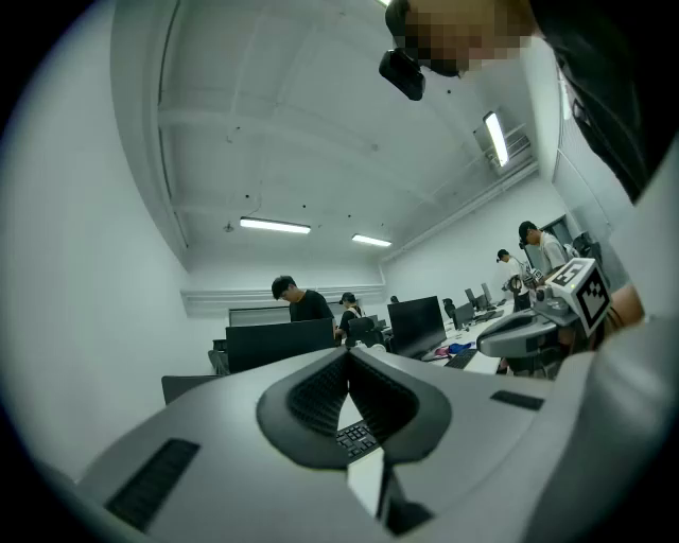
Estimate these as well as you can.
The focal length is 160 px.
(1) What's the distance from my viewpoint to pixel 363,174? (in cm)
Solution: Roughly 263.1 cm from the viewpoint.
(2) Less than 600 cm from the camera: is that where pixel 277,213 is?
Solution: Yes.
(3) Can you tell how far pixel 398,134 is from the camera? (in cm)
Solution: It's roughly 196.8 cm from the lens.
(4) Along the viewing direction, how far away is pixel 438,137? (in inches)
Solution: Around 79.0 in.
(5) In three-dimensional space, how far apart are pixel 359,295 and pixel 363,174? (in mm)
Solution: It's about 3073 mm.
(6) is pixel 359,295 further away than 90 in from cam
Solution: Yes.
